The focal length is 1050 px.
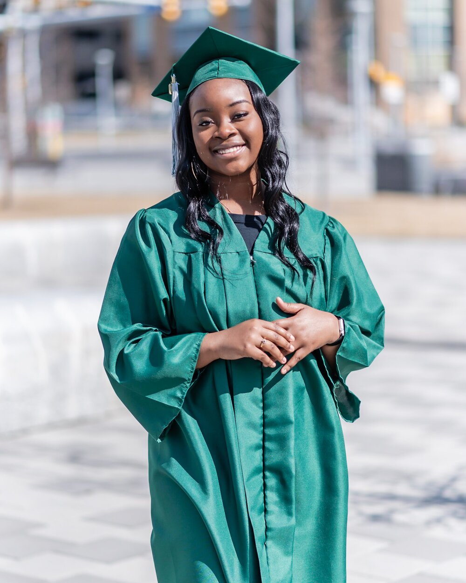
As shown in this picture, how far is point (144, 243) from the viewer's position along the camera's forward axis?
261 cm

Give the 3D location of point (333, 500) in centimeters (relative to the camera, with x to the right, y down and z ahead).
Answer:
(26, 53, 266)

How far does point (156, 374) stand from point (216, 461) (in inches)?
10.6

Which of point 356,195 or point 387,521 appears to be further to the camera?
point 356,195

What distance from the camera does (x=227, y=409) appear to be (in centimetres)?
256

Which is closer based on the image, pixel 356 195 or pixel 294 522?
pixel 294 522

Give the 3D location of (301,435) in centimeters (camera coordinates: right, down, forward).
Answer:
(17, 36, 264)

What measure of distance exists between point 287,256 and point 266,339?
0.25 m

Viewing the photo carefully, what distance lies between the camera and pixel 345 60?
71125 mm

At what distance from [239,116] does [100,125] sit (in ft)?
204

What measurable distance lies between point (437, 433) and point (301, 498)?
4062 millimetres

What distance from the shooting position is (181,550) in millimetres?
2578

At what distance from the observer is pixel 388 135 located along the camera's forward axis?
191 ft

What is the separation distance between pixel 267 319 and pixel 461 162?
41.3 meters

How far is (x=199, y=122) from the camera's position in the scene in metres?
2.65

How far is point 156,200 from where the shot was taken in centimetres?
2661

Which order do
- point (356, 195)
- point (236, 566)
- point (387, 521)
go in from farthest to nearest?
1. point (356, 195)
2. point (387, 521)
3. point (236, 566)

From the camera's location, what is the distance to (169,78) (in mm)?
2824

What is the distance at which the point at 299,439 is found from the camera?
8.66ft

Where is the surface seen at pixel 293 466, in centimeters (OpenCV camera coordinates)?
(15, 43, 259)

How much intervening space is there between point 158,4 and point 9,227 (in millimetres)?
9532

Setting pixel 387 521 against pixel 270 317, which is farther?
pixel 387 521

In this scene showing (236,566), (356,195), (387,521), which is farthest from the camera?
(356,195)
